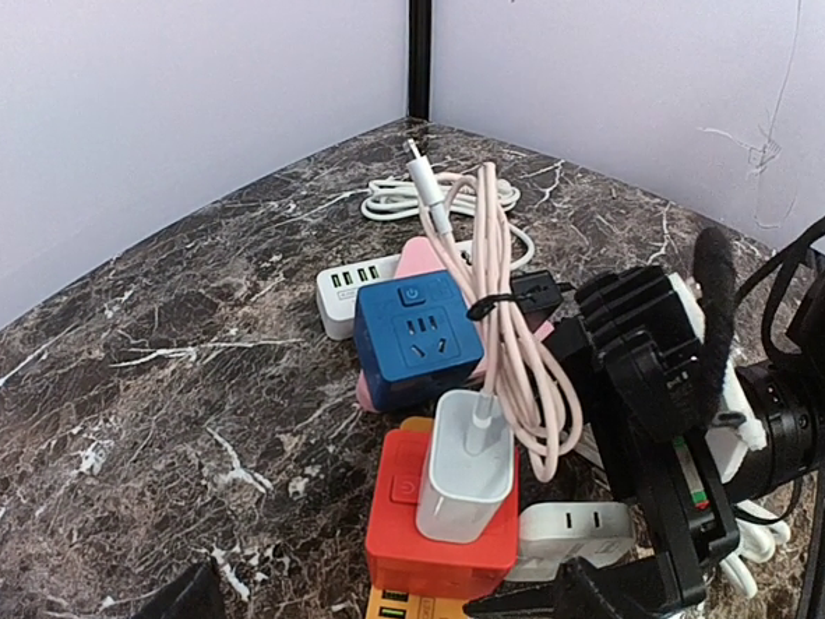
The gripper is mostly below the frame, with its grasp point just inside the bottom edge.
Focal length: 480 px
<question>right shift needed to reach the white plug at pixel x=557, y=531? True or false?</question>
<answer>True.</answer>
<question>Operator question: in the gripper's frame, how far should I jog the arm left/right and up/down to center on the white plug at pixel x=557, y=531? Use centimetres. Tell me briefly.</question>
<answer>It's 6.7 cm to the right and 5.5 cm down.</answer>
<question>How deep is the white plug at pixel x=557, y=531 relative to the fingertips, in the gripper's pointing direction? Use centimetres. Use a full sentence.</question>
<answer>Along the tool axis, the white plug at pixel x=557, y=531 sits beyond the tool tip by 6.5 cm.</answer>
